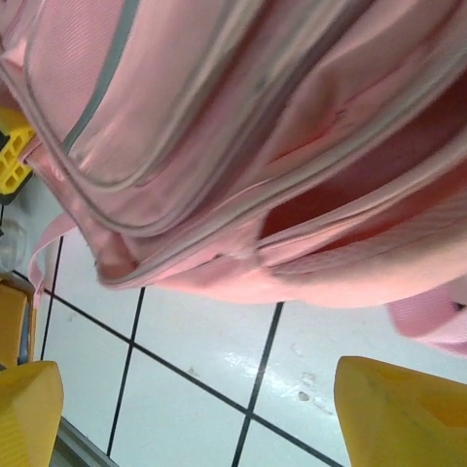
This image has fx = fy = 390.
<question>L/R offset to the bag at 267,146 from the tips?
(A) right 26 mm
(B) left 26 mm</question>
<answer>A</answer>
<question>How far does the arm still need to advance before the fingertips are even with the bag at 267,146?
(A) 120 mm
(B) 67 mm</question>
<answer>B</answer>
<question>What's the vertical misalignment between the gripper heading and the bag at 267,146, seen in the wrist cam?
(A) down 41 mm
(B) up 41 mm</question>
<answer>B</answer>
